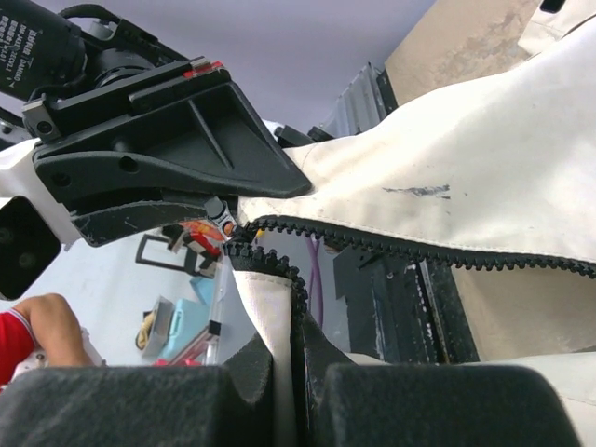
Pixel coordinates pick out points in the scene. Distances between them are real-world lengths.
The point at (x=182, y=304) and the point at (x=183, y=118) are 2591 mm apart.
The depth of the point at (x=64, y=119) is 191 mm.
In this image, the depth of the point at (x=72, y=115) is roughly 191 mm.
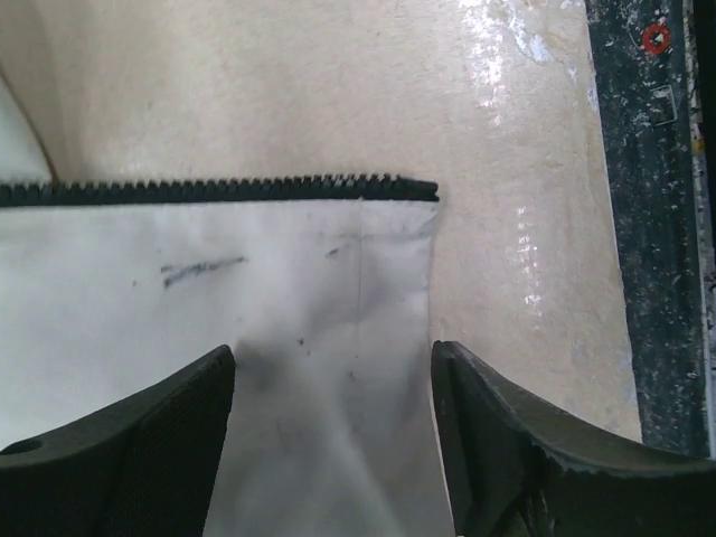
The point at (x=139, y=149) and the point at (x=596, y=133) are 143 mm apart.
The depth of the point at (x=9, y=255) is 146 mm.
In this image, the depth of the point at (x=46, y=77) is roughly 142 mm.
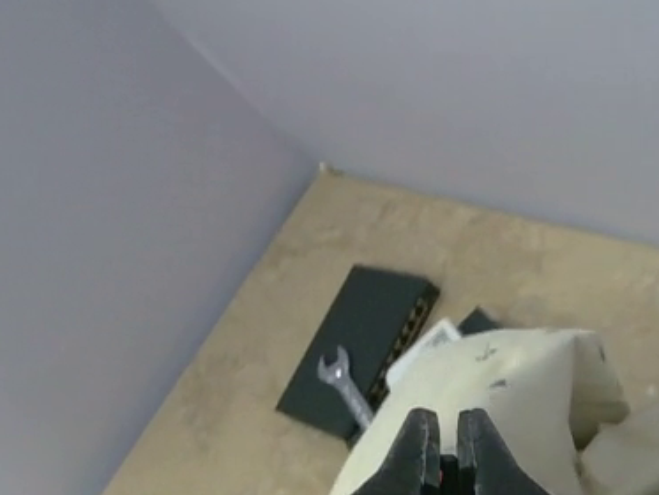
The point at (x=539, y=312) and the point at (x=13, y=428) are 552 mm apart.
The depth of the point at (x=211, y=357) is 886 mm.
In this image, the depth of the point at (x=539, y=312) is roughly 607 mm.
